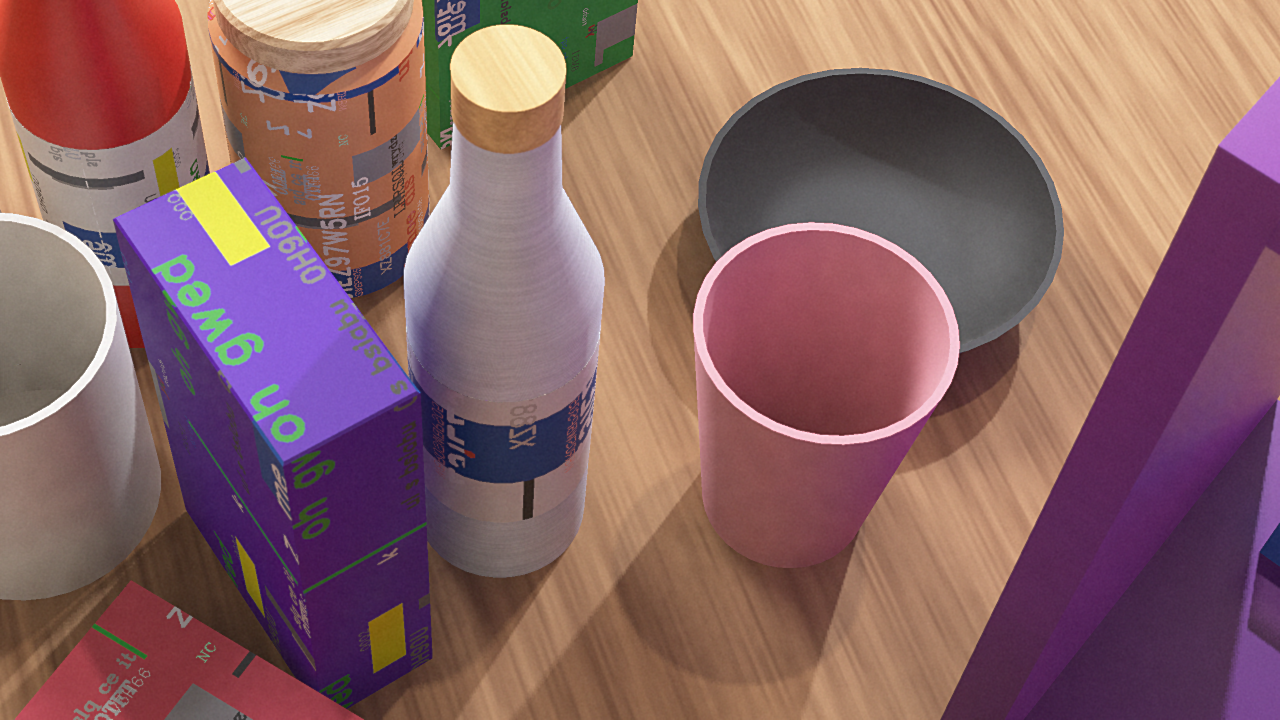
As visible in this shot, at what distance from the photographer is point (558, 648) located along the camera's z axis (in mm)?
681

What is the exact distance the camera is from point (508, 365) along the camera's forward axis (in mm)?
582

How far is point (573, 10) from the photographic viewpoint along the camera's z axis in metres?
0.781

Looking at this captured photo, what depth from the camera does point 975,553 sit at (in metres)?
0.712

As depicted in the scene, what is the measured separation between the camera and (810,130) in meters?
0.796

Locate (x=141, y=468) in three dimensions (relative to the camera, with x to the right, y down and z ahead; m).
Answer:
(-0.168, 0.037, 0.671)

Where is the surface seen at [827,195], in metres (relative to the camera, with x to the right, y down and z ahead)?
(0.075, -0.066, 0.792)

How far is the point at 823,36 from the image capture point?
2.772 feet

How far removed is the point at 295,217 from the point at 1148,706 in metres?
0.339

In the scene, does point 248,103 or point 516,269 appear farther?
point 248,103

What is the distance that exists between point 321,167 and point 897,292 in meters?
0.200

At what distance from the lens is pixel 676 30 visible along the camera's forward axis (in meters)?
0.841

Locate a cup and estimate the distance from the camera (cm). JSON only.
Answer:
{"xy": [814, 369], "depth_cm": 70.5}

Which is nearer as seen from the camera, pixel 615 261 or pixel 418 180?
pixel 418 180

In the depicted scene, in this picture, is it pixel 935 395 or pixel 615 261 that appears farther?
pixel 615 261

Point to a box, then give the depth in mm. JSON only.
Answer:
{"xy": [286, 430], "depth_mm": 525}

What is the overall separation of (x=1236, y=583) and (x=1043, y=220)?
159 mm

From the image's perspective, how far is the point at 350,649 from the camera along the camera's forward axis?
62.9cm

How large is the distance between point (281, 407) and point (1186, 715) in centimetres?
32.7
